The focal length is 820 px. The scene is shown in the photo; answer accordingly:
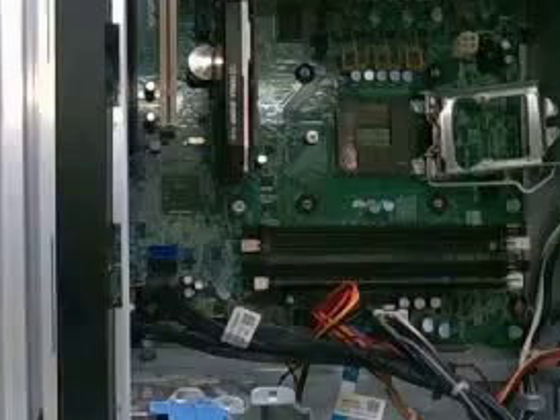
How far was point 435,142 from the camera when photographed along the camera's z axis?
0.482 metres

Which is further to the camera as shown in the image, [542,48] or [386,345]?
[542,48]

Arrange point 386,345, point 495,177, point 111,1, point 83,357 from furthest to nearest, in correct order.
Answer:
point 495,177 > point 386,345 > point 111,1 > point 83,357

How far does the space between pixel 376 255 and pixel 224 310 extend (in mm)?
90

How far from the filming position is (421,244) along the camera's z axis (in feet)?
1.545

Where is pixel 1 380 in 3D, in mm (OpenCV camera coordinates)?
(-161, 98, 450)

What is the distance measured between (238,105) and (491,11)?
0.604ft

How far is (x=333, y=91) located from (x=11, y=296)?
0.219 meters

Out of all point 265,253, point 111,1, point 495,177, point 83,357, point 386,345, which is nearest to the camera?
point 83,357

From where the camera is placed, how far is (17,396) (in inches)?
17.58

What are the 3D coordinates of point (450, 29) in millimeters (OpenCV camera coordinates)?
(95, -101, 497)

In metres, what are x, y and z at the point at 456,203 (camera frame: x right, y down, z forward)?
(0.098, -0.002, 0.485)

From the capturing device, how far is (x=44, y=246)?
46.3 centimetres

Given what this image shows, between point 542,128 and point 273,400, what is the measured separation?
0.242m

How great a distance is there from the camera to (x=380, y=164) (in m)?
0.478

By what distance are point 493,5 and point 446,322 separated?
185mm

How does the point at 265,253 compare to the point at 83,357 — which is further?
the point at 265,253

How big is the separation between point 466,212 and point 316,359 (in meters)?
0.143

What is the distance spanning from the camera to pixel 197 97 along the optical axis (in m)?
0.465

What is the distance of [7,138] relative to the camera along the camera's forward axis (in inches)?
18.40

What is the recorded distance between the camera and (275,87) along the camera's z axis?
1.564 ft

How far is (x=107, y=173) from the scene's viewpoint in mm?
300
